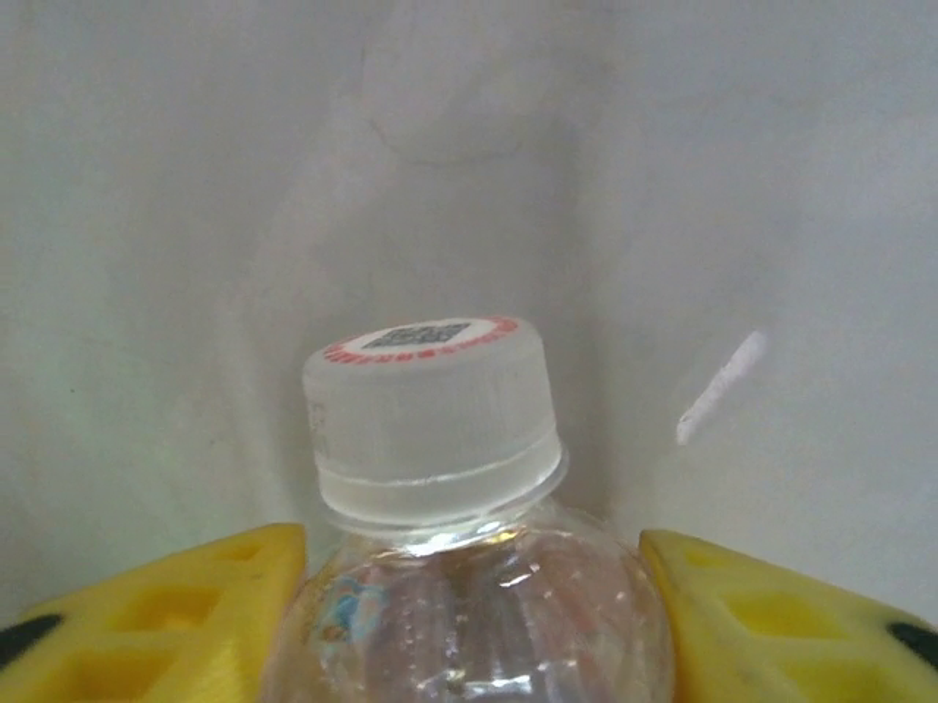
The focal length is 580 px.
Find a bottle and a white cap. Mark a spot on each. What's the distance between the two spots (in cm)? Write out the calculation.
Bottle: pixel (466, 589), depth ≈ 6.9 cm
White cap: pixel (434, 425), depth ≈ 7.0 cm
Gap across the image ≈ 2.0 cm
Depth gap = 7.0 − 6.9 = 0.1 cm
Distance = √(gap across the image² + depth gap²) = √(2.0² + 0.1²) = 2.0 cm
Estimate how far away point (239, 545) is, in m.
0.083
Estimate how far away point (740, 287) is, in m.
0.096
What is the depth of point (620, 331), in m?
0.098
